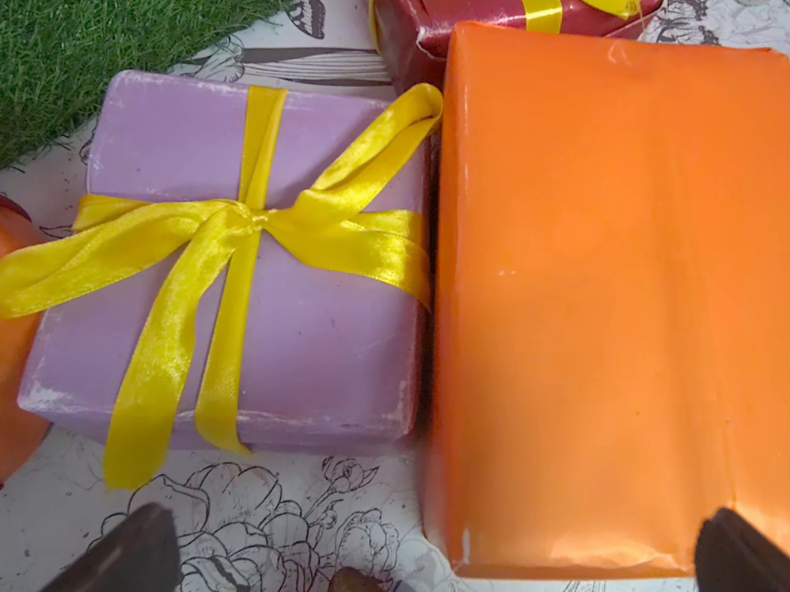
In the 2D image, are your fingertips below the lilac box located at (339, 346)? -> yes
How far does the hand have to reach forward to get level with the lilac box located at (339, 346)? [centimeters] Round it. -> 9
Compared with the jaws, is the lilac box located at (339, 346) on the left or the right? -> left
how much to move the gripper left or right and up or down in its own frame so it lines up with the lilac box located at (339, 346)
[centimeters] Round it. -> 4 left, 3 down
